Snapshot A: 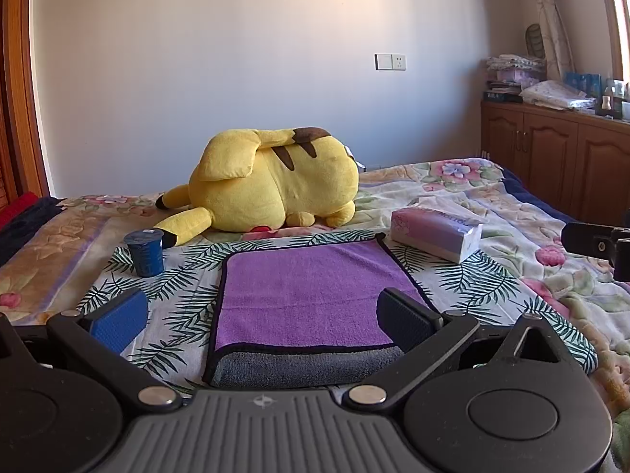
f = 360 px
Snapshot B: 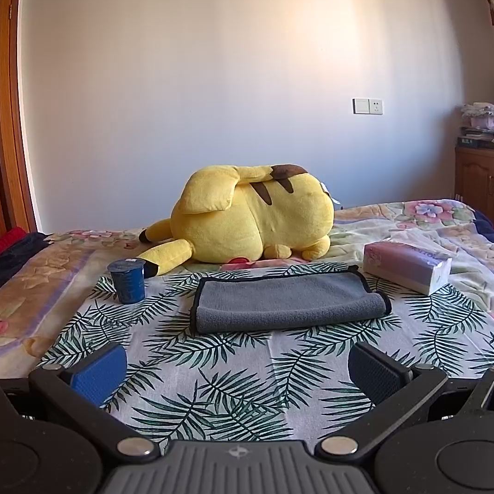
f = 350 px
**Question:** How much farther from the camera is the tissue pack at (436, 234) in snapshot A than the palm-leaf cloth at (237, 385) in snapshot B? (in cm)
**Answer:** 18.0 centimeters

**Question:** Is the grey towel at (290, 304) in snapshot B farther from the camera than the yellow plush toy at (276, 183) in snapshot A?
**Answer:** no

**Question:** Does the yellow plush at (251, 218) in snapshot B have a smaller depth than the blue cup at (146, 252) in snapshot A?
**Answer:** no

